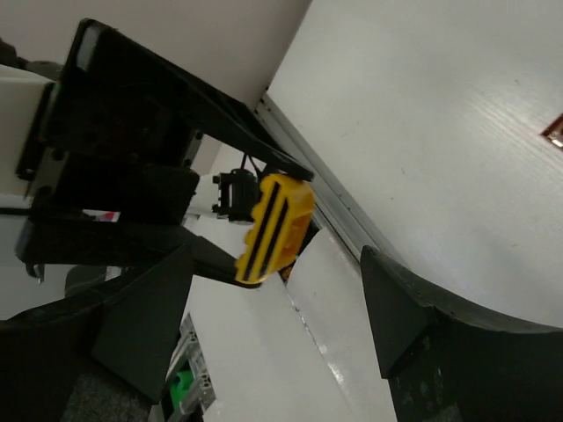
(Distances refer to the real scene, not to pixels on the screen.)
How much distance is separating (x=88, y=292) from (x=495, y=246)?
394mm

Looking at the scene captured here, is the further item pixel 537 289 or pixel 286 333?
pixel 286 333

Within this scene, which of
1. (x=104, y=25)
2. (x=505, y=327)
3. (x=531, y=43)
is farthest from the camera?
(x=531, y=43)

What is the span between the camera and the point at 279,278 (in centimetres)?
65.7

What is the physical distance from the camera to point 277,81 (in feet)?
2.38

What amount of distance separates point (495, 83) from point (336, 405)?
0.49 meters

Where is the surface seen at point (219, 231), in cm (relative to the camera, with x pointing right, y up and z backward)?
(-17.1, -5.7, -84.6)

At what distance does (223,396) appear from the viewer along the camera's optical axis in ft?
2.51

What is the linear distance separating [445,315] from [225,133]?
134 mm

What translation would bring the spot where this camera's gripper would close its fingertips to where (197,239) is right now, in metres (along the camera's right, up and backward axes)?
(-0.052, -0.001, -0.069)

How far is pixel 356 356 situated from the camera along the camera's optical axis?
499 millimetres

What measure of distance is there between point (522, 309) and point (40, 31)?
0.79 metres

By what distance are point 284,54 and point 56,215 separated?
0.69 meters

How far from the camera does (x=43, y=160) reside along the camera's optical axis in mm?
167

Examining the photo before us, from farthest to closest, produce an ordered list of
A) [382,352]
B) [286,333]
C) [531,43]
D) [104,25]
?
[286,333], [531,43], [104,25], [382,352]

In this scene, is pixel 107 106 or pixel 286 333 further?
pixel 286 333

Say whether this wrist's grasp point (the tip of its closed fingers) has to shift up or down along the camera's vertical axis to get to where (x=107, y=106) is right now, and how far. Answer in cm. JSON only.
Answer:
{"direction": "up", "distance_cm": 7.0}

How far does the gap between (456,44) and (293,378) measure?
22.42 inches

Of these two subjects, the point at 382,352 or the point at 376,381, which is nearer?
the point at 382,352

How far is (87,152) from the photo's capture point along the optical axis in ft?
0.57

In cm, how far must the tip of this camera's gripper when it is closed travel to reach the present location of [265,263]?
3.6

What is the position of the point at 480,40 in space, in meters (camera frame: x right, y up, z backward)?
(0.227, 0.199, -0.404)

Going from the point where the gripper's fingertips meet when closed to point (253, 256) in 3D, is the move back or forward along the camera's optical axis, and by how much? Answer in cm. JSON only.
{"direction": "forward", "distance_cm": 3.5}

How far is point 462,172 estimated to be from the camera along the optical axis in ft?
1.33

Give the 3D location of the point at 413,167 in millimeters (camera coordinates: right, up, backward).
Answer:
(165, 55, -458)

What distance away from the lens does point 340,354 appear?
52.2 centimetres

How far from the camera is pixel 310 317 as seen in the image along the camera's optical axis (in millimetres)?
583
